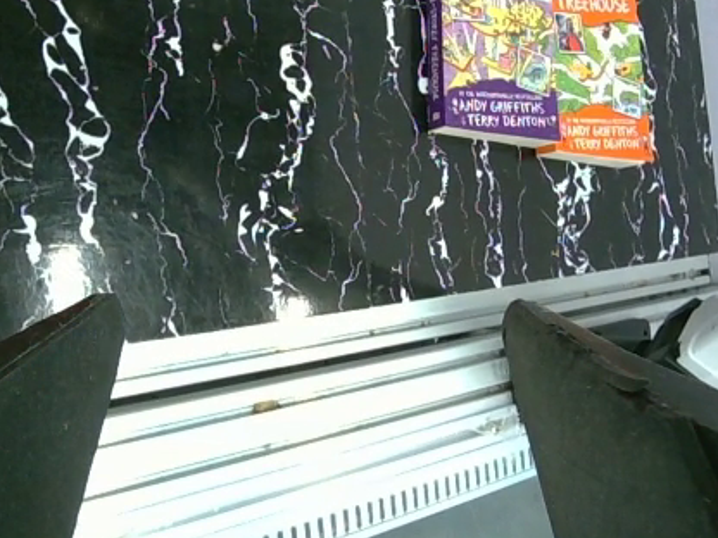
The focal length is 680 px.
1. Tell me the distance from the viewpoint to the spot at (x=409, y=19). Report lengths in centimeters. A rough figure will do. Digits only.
56
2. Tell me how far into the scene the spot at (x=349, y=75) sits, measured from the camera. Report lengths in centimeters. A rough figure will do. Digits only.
52
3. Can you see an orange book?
yes
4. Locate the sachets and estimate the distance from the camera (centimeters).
sachets not visible
